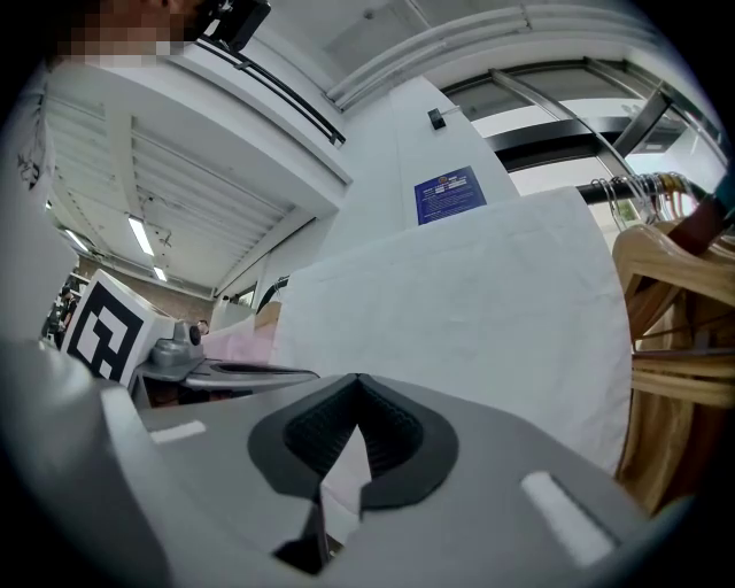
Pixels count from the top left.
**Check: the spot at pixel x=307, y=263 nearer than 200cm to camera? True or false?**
true

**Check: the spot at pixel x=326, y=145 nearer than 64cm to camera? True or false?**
false

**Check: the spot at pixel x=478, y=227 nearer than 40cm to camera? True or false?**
true

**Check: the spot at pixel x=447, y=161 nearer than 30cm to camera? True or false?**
false

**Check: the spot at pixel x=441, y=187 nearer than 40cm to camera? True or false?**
false

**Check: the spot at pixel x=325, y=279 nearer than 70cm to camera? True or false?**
true

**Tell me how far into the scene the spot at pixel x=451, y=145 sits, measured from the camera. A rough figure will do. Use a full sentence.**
The picture puts the spot at pixel x=451, y=145 at a depth of 73cm.

